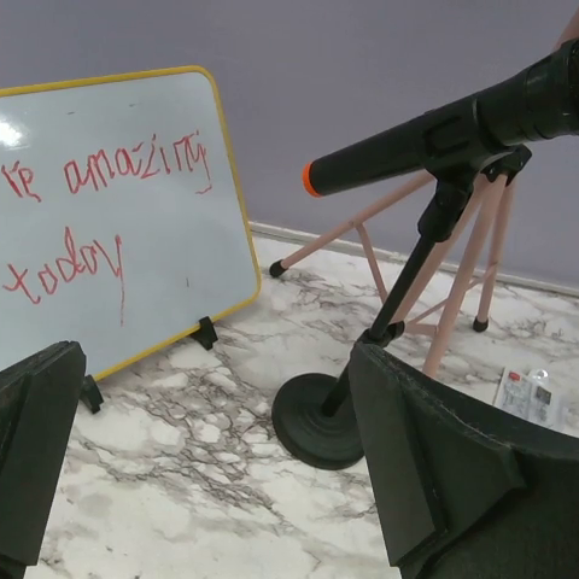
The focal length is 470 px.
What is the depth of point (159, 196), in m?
0.501
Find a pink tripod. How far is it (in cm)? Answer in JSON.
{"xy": [491, 199], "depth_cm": 41.7}
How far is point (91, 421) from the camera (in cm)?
46.8
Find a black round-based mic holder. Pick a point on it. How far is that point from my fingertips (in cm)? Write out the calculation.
Where the fingertips would meet: pixel (215, 355), depth ~ 14.9 cm
Black round-based mic holder: pixel (322, 440), depth ~ 48.4 cm
Forward = object depth - fingertip depth = 48.4 - 14.9 = 33.5 cm
Right of the fingertips ~ 9.5 cm
Down from the fingertips ~ 13.0 cm
Total distance = sqrt(forward**2 + right**2 + down**2) = sqrt(33.5**2 + 9.5**2 + 13.0**2) = 37.2 cm
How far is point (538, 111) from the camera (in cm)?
24.0
